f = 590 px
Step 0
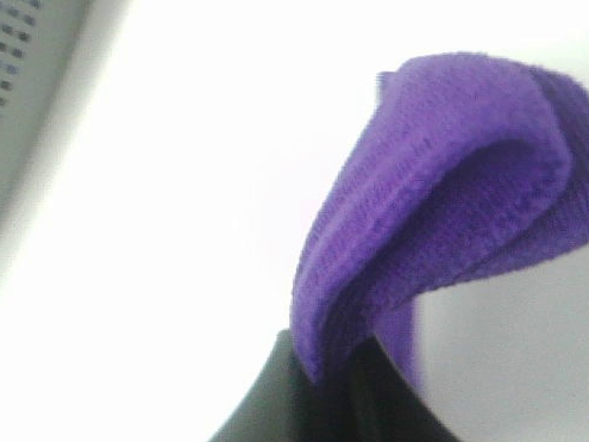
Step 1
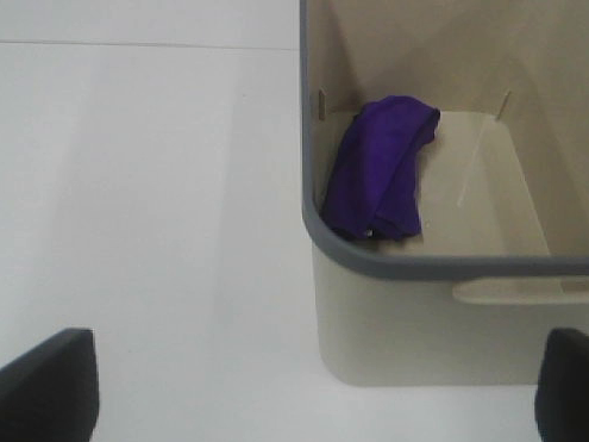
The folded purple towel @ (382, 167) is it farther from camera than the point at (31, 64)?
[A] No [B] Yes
[A] No
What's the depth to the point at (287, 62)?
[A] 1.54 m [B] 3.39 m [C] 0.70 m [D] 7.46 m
[C] 0.70 m
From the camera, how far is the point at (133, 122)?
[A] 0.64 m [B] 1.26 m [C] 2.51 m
[A] 0.64 m
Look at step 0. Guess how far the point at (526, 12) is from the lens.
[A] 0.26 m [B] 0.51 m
[A] 0.26 m
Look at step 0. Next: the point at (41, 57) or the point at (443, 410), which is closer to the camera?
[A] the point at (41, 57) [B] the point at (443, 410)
[B] the point at (443, 410)
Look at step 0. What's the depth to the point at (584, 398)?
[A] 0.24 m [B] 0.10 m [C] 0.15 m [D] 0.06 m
[A] 0.24 m
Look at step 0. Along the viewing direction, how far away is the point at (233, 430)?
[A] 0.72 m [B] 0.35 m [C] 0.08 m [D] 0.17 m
[C] 0.08 m
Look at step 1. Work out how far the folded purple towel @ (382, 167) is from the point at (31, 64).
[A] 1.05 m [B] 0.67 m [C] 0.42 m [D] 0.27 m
[C] 0.42 m
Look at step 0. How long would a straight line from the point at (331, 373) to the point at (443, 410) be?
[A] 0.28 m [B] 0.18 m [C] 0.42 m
[B] 0.18 m
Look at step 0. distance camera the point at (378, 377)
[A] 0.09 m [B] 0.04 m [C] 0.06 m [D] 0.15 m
[A] 0.09 m
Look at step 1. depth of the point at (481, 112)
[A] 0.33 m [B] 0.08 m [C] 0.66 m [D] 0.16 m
[C] 0.66 m
